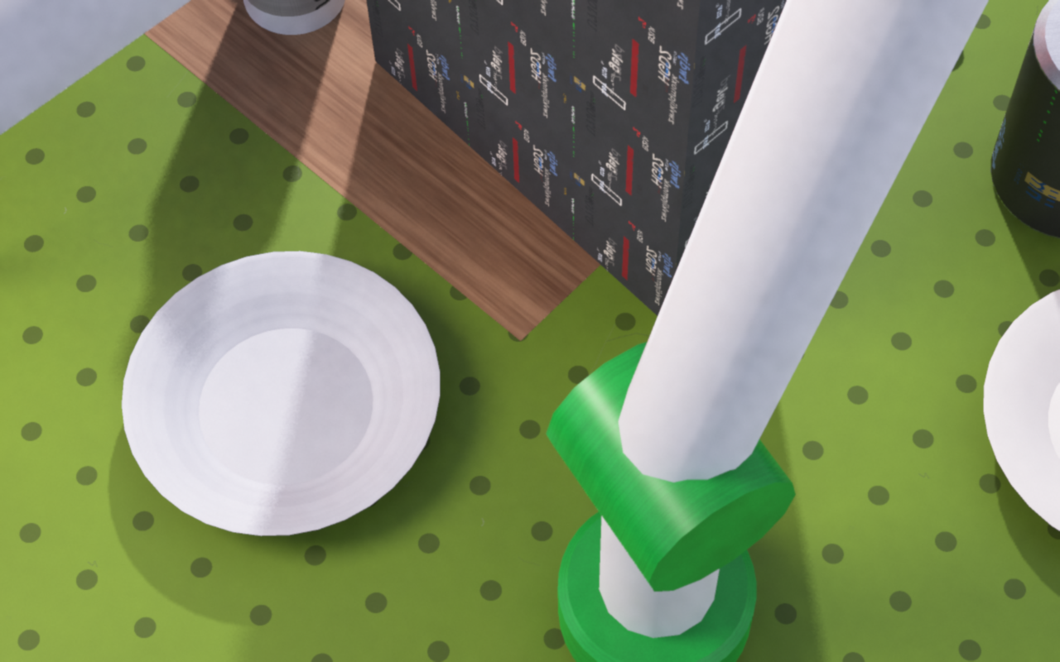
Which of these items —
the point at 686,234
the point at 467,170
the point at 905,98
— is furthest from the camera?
the point at 467,170

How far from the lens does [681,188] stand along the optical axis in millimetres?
817

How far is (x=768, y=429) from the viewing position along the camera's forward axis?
2.943ft

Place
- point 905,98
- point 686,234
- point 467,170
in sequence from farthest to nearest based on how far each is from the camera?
point 467,170
point 686,234
point 905,98

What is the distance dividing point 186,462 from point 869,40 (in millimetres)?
459

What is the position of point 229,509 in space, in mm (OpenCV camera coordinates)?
(-130, 77, 866)

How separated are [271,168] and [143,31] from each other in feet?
1.866

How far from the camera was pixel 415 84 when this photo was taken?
974mm

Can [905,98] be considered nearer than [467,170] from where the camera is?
Yes

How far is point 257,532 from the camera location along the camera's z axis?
85.5cm

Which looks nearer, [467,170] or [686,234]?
[686,234]

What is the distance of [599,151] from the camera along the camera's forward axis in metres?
0.856

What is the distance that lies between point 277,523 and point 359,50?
26.5cm

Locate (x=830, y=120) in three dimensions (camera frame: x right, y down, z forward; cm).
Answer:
(8.1, -5.7, 53.9)

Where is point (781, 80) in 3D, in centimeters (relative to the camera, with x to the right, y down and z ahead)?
(6.8, -6.8, 54.4)

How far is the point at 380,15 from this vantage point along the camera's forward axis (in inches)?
37.44

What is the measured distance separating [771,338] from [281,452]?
13.18 inches

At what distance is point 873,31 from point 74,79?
0.210 meters

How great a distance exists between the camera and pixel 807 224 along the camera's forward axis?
0.573 meters

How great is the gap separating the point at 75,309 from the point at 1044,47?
453 mm

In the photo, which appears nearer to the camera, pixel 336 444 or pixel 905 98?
pixel 905 98

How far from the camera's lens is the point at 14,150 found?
0.976m

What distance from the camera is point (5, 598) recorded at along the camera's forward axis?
866 millimetres
